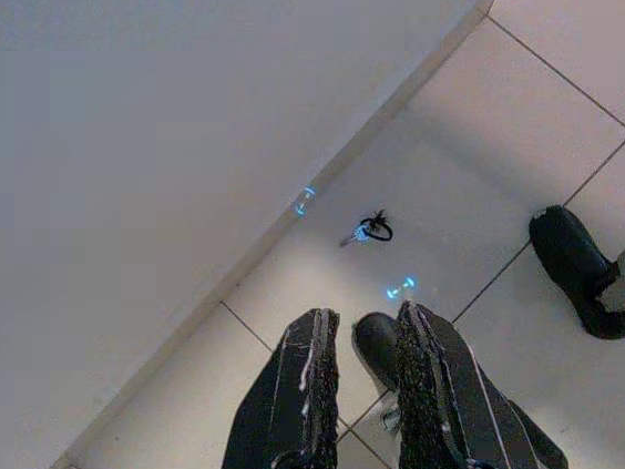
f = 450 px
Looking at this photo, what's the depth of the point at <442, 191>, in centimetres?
Around 68.5 cm.
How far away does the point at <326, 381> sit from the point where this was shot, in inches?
Around 3.5 in.
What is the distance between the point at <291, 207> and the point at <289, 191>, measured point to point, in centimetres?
Around 6.2 cm.
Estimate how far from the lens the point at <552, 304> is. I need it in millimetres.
Around 665 mm.
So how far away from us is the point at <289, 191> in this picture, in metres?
Around 0.547 m.
